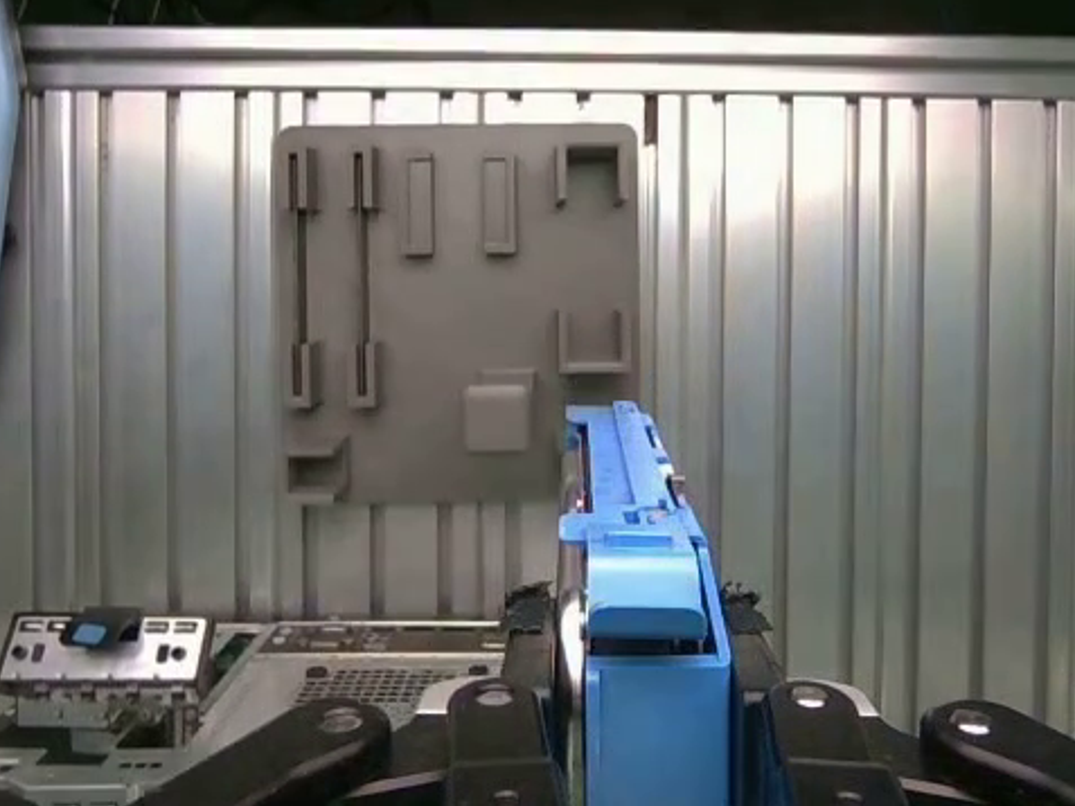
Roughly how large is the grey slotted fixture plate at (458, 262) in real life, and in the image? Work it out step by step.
True size ≈ 21.6 cm
Edge pixels: (455, 128), (458, 501)
Size in the image = √((458 - 455)² + (501 - 128)²) = 373 px
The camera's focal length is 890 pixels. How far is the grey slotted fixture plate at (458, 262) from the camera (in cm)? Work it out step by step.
Depth = focal length · true size / size in the image = 890 · 21.6 / 373 = 51.5 cm
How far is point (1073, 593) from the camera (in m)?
0.535
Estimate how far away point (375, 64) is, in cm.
52.1
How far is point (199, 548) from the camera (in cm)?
52.3
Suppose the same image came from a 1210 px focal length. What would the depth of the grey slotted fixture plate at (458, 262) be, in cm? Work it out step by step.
Depth = focal length · true size / size in the image = 1210 · 21.6 / 373 = 70.1 cm
